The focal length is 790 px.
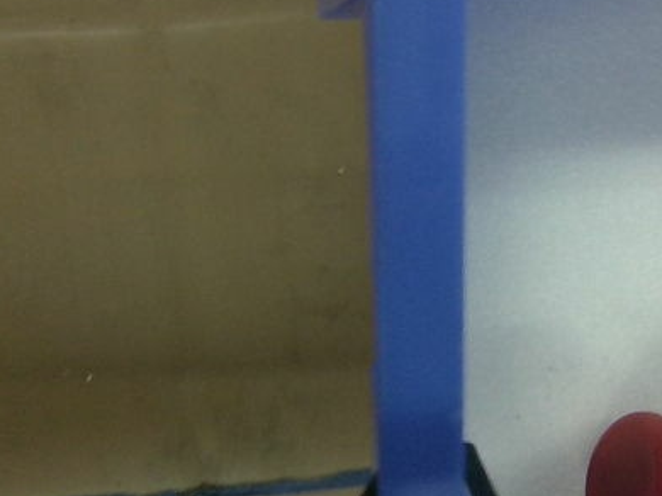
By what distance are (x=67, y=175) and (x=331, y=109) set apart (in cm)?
12.5

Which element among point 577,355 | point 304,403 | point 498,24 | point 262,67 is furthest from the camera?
point 304,403

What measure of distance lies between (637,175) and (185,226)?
0.213m

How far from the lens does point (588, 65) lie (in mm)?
226

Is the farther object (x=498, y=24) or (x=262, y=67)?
(x=262, y=67)

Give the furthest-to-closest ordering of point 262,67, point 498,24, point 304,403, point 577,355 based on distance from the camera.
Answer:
point 304,403 → point 262,67 → point 577,355 → point 498,24

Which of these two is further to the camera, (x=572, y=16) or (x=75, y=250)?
(x=75, y=250)

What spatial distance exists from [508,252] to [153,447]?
0.781 feet

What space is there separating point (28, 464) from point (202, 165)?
0.571 ft

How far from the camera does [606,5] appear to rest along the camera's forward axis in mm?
223

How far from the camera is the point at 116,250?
0.375 meters

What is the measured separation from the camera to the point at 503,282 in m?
0.239

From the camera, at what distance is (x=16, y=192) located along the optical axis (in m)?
0.367

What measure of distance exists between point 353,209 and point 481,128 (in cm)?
15.0

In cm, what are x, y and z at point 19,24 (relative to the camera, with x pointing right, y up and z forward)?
(-13.7, 9.8, 34.7)

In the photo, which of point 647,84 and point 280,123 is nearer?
point 647,84

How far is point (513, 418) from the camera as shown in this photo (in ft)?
0.815

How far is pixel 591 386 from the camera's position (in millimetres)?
248

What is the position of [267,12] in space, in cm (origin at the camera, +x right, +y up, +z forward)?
(-2.9, 10.6, 34.9)

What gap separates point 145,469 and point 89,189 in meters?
0.144

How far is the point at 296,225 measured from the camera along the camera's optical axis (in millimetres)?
374

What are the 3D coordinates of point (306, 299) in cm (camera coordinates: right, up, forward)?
(-1.2, -2.5, 38.4)

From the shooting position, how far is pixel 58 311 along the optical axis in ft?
1.253
